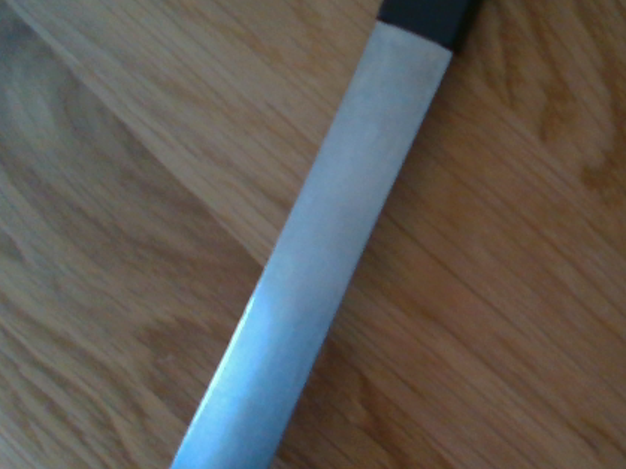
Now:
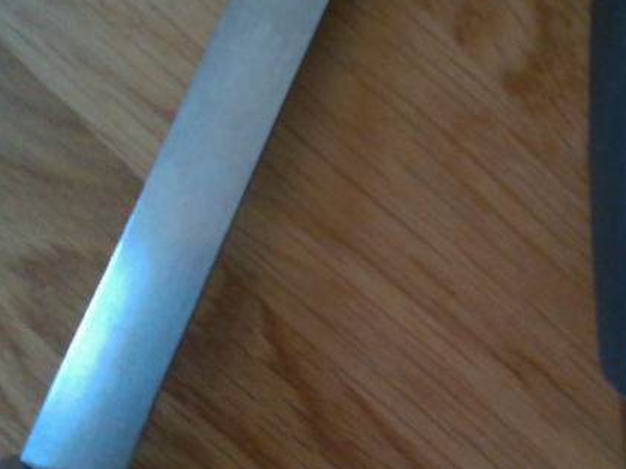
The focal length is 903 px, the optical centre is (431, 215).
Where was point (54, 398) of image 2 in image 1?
[179, 461]
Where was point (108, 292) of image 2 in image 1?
[229, 365]
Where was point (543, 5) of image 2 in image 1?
[619, 108]
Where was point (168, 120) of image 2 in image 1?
[282, 208]
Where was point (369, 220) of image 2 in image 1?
[458, 299]
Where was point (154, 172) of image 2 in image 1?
[272, 258]
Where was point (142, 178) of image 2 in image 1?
[259, 260]
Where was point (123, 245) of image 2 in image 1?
[244, 324]
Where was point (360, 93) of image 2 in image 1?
[452, 185]
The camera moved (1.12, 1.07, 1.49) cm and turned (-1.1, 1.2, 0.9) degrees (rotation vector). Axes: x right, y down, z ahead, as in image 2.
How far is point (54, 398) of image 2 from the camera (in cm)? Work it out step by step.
Same point in image 1: (179, 461)
Lens distortion: small
Corrected for the turn = (179, 461) rotated by (1.1, -1.2, -0.9) degrees = (164, 448)
Disparity in x = 164 - 54 = 110 px
Pixels from centre = 164 - 431 = -267 px
Depth = (focal length * move right - pixels from centre * move ahead) / disparity = (903 * 1.12 - (-267) * 1.49) / 110 = (1011.36 - (-397.83)) / 110 = 1409.19 / 110 = 12.8 cm
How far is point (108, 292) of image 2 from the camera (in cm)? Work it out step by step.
Same point in image 1: (229, 365)
Lens distortion: small
Corrected for the turn = (229, 365) rotated by (1.1, -1.2, -0.9) degrees = (212, 351)
Disparity in x = 212 - 108 = 104 px
Pixels from centre = 212 - 431 = -219 px
Depth = (focal length * move right - pixels from centre * move ahead) / disparity = (903 * 1.12 - (-219) * 1.49) / 104 = (1011.36 - (-326.31)) / 104 = 1337.67 / 104 = 12.9 cm
